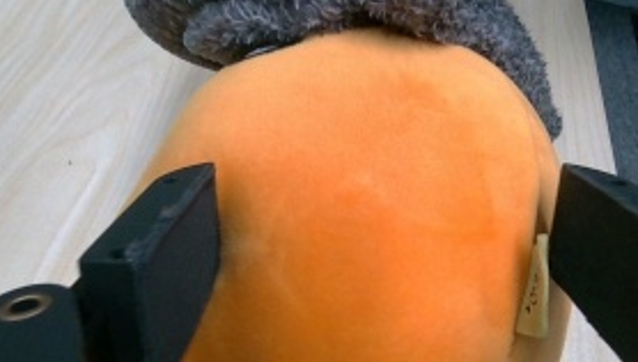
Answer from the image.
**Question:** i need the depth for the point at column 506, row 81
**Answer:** Somewhere near 12.5 cm.

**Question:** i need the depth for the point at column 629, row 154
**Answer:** Somewhere near 106.2 cm.

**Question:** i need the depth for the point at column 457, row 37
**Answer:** Somewhere near 13.0 cm.

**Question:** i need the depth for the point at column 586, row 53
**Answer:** Somewhere near 26.8 cm.

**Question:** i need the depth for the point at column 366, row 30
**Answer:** Somewhere near 12.8 cm.

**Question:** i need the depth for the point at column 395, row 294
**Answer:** Somewhere near 8.8 cm.

